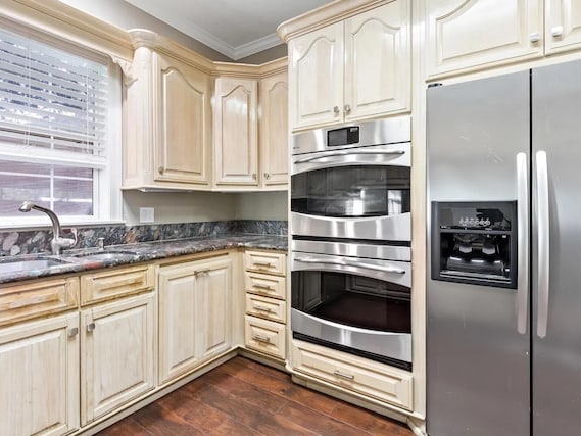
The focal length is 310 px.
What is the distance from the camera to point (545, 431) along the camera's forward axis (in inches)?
51.3

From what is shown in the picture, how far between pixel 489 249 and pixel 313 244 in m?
0.94

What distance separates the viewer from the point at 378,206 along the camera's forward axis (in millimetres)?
1744

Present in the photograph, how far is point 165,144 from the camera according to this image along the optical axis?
2243mm

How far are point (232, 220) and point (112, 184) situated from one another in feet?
3.96

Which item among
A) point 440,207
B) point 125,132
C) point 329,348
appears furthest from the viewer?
point 125,132

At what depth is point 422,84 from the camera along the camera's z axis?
1.61 meters

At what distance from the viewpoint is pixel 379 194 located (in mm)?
1745

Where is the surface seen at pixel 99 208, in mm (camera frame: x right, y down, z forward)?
(-1380, -66, 2261)

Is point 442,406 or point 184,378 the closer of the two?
point 442,406

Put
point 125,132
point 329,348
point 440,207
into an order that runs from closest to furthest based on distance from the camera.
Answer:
point 440,207 → point 329,348 → point 125,132

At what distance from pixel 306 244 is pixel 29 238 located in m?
1.64

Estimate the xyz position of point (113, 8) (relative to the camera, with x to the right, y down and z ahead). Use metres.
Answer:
(-1.28, -1.51, 2.26)

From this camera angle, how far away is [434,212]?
60.0 inches

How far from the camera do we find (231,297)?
2.41 metres

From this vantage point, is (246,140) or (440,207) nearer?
(440,207)

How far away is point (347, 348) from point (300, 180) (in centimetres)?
108

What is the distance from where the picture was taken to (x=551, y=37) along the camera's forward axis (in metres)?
1.31

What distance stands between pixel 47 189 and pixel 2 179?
0.23 m

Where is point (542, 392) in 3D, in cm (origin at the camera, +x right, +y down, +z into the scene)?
(106, 73, 131)

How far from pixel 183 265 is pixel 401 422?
1.61 meters

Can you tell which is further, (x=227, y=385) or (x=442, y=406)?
(x=227, y=385)

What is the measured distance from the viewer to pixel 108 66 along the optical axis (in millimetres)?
2229
